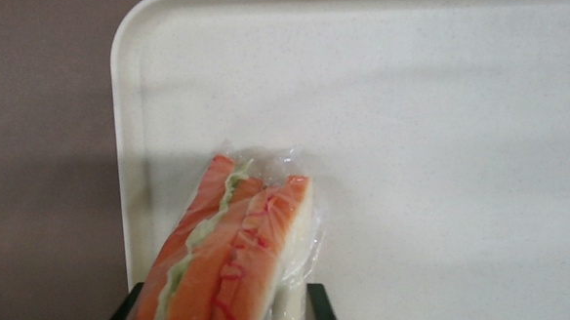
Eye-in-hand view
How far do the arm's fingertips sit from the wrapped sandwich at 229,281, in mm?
roughly 44 mm
